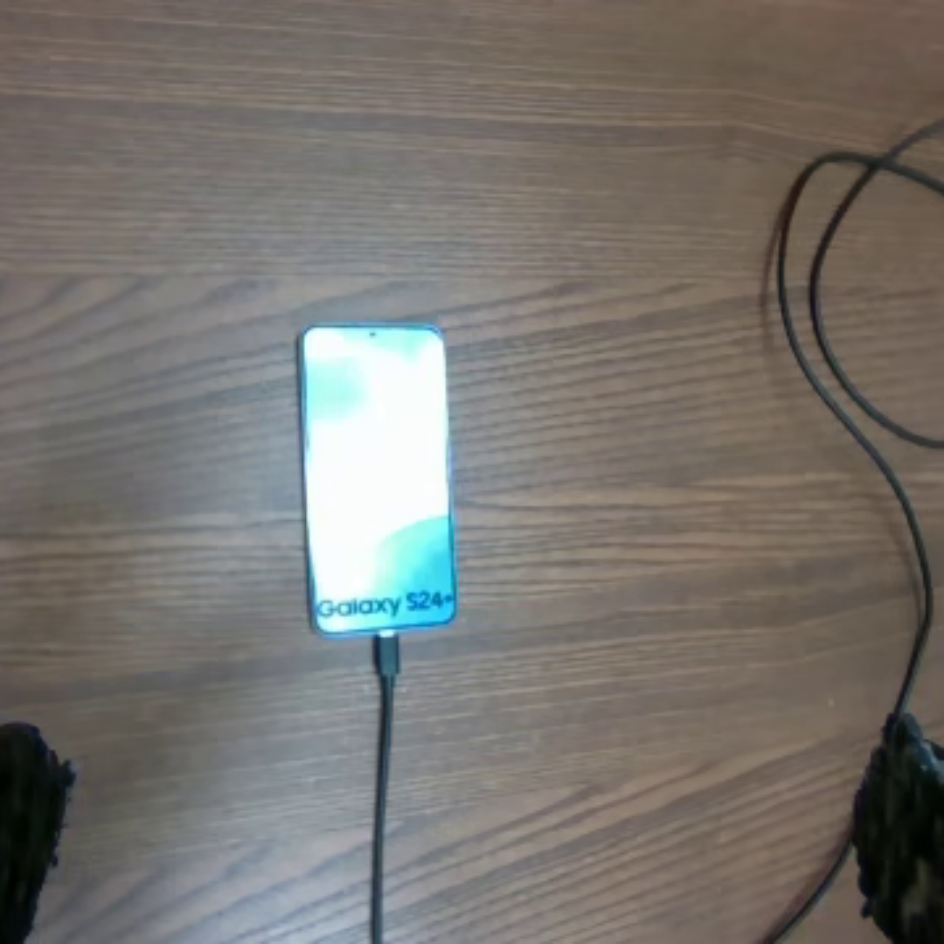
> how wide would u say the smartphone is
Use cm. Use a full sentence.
In reality, the smartphone is 7.5 centimeters wide.
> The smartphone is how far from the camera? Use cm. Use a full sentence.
The smartphone has a depth from the camera of 44.6 centimeters.
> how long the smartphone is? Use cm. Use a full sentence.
The span of the smartphone along its longest direction is 15.8 centimeters.
